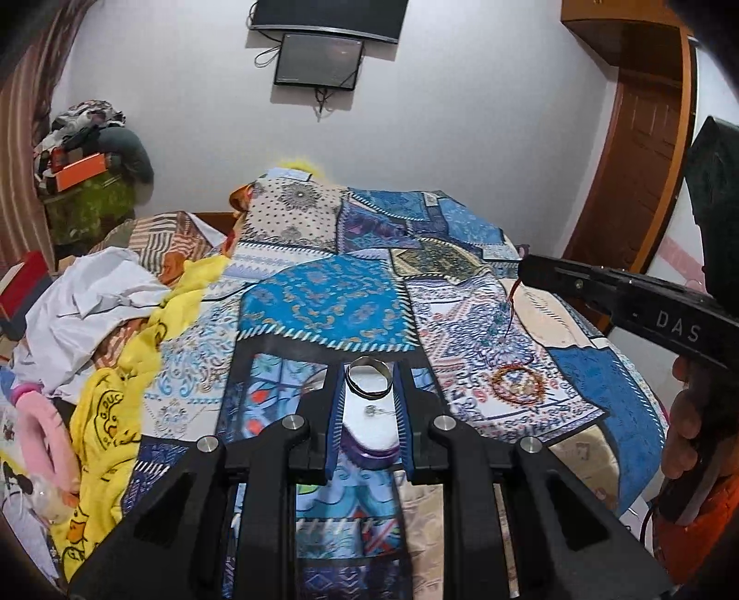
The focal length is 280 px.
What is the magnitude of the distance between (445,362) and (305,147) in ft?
4.498

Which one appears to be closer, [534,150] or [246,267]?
[246,267]

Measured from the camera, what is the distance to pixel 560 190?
1.677 metres

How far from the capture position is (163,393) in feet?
0.787

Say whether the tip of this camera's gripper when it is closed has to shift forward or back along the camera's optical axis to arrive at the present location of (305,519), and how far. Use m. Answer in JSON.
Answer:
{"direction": "forward", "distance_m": 0.023}

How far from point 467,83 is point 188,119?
1.513 meters

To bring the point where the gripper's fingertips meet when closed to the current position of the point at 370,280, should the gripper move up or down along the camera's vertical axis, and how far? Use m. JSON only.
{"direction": "up", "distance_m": 0.061}

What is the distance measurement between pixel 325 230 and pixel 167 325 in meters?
0.399

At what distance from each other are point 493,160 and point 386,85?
0.791 m

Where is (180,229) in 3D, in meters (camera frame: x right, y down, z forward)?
(-0.649, -0.235, 0.793)

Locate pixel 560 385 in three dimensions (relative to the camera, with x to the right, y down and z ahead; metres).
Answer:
(0.218, 0.100, 0.261)

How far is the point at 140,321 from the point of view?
1.457 ft

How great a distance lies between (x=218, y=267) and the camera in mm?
513

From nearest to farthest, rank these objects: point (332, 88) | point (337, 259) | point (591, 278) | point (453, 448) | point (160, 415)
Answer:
1. point (453, 448)
2. point (591, 278)
3. point (160, 415)
4. point (337, 259)
5. point (332, 88)

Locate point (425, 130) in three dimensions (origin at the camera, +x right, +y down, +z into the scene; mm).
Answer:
(299, -911, 1339)

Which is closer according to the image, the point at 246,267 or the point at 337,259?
the point at 337,259

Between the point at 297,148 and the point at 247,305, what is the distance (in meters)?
1.267

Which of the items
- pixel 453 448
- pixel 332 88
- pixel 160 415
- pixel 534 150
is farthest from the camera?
pixel 534 150

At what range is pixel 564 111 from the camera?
4.233ft

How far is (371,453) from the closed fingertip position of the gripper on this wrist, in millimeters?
102

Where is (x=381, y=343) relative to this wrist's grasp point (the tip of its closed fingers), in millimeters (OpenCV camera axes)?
(14, 20, 207)

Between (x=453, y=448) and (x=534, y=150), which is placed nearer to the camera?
(x=453, y=448)

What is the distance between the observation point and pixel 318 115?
1203mm

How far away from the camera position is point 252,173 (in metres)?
1.315

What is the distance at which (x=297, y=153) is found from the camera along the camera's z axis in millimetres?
1309

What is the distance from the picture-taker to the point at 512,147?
4.748 feet
